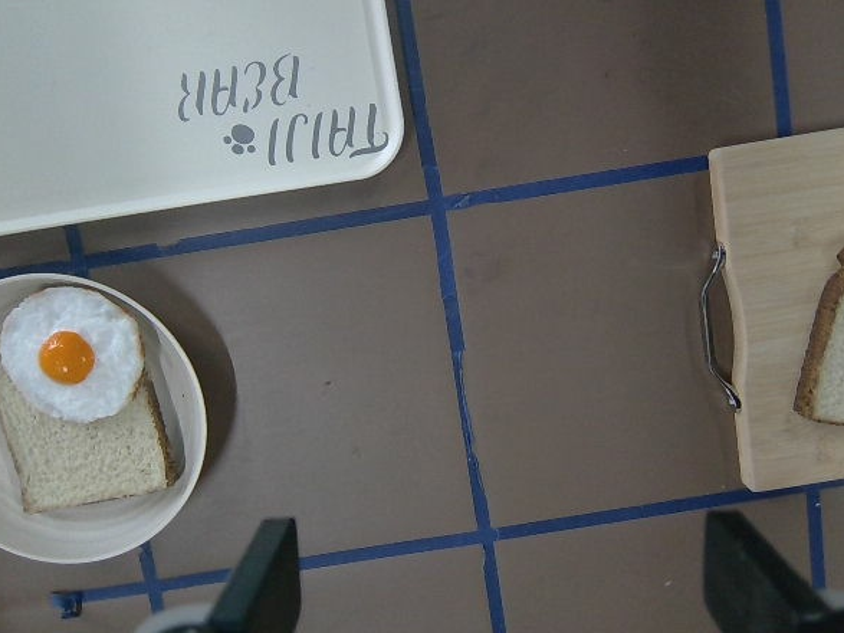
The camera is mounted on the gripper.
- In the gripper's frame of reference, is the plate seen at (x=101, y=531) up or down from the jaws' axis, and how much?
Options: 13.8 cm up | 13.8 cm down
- 13.8 cm down
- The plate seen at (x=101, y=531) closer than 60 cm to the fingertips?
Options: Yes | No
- Yes
